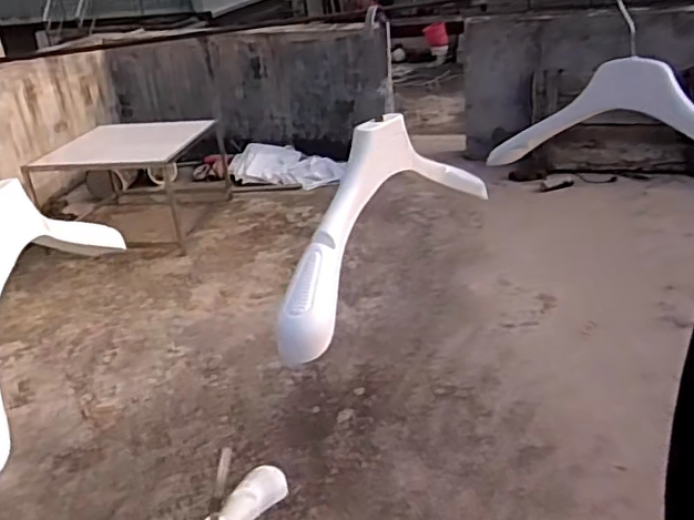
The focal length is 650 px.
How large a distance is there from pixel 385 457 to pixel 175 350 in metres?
1.11

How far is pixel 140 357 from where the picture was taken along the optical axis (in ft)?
9.19

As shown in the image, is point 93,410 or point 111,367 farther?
point 111,367

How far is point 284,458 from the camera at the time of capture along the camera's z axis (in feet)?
7.14

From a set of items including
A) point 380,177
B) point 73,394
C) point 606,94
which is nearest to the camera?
point 380,177

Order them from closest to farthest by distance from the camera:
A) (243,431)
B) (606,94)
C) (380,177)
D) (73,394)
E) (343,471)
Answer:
1. (380,177)
2. (606,94)
3. (343,471)
4. (243,431)
5. (73,394)

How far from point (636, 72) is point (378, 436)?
1825 mm

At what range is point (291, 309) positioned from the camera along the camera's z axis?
469 millimetres

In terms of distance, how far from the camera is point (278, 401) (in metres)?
2.46

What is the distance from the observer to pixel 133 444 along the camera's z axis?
2277 millimetres

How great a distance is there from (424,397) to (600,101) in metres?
1.92

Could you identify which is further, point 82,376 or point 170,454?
point 82,376

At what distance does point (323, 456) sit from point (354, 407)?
0.26 meters

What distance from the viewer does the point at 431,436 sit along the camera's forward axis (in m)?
2.25

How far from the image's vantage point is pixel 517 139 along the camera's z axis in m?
0.79

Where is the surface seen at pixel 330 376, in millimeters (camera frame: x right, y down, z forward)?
(-63, 448, 2572)

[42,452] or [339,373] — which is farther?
[339,373]

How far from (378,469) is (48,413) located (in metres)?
1.26

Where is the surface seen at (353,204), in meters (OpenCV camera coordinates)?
(0.005, -0.046, 0.536)

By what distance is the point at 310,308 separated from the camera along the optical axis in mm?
466

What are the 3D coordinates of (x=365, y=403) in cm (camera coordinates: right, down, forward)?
(6.5, 51.7, 242.4)

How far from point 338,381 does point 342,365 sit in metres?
0.09

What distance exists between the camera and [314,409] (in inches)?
94.95
